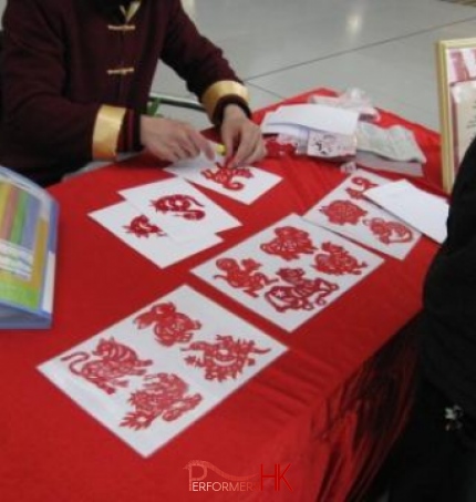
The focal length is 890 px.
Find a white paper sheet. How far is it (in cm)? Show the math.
Location: (163, 368)
Opposite edges: (68, 395), (269, 337)
Apparent size = √((269 − 68)² + (395 − 337)²) = 209 px
Actual size ≈ 29.0 cm
Depth = focal length × actual size / apparent size = 890 × 29.0 / 209 = 123.5 cm
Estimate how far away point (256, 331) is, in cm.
130.1
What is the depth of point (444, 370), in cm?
120.9
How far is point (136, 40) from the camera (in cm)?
182.4
